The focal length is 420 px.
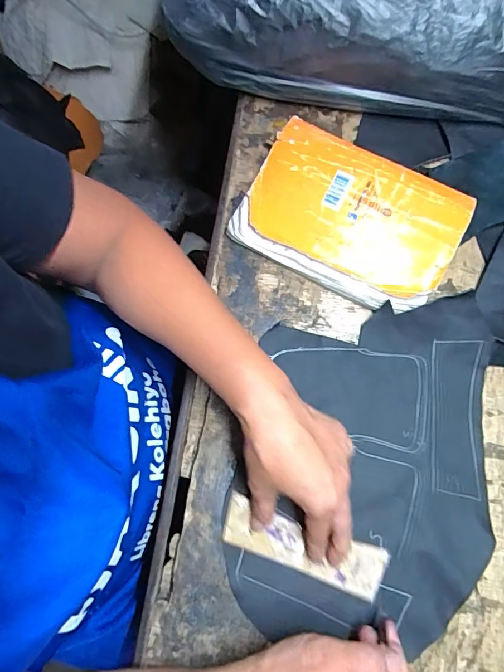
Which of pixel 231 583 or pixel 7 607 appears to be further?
pixel 231 583

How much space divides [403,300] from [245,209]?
0.564 feet

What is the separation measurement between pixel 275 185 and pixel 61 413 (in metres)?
0.29

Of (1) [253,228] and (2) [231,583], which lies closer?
(2) [231,583]

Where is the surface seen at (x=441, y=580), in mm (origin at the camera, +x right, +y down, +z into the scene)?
(150, 193, 334)

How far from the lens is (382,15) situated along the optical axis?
0.37 metres

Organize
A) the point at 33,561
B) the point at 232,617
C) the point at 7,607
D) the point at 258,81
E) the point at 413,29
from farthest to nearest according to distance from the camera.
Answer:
the point at 258,81
the point at 413,29
the point at 232,617
the point at 33,561
the point at 7,607

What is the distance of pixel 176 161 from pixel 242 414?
0.92 metres

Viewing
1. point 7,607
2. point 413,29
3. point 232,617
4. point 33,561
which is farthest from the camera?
point 413,29

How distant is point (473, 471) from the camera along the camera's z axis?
35.8cm

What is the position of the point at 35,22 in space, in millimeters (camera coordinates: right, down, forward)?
(-481, -700, 942)

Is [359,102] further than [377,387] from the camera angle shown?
Yes

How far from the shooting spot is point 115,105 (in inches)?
41.19

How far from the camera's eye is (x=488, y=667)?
1.054 ft

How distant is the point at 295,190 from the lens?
1.342ft

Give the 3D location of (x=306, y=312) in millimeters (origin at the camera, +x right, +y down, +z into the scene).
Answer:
(51, -22, 397)

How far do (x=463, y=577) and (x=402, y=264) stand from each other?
26.5cm

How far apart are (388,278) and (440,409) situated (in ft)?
0.41

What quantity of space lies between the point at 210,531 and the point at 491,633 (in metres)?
0.23

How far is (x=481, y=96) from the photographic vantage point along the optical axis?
16.15 inches

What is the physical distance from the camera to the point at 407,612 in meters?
0.33

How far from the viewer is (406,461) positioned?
1.179 ft

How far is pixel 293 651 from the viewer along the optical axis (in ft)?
0.91
